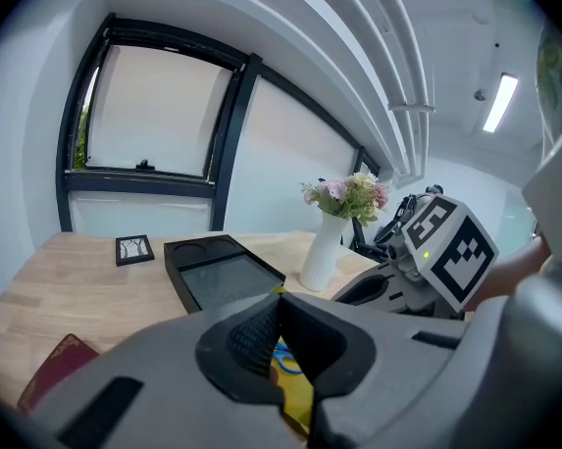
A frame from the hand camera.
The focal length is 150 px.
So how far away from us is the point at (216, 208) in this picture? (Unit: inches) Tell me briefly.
Maybe 33 inches.

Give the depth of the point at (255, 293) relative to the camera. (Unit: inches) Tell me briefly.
Around 11 inches.

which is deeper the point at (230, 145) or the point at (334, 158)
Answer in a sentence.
I'd go with the point at (334, 158).

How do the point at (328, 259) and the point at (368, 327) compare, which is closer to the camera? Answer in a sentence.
The point at (368, 327) is the nearer one.

